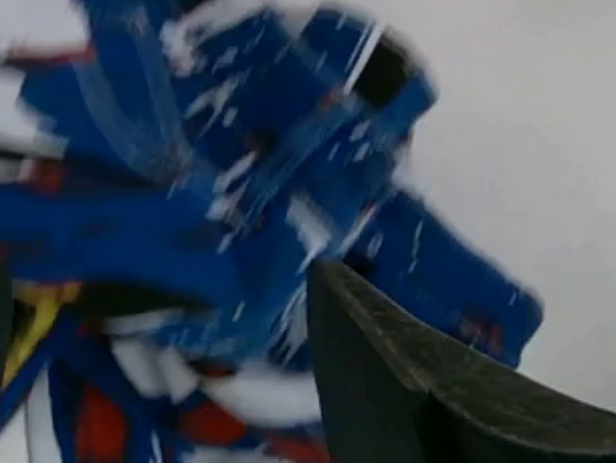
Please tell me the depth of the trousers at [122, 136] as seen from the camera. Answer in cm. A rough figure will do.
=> 26 centimeters.
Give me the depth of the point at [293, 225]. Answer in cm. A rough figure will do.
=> 27 centimeters.
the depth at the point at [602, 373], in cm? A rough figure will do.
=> 52 centimeters.
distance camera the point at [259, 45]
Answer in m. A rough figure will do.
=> 0.30 meters.
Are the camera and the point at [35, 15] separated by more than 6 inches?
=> Yes.
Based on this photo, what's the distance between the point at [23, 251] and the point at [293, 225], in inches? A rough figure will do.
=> 4 inches.
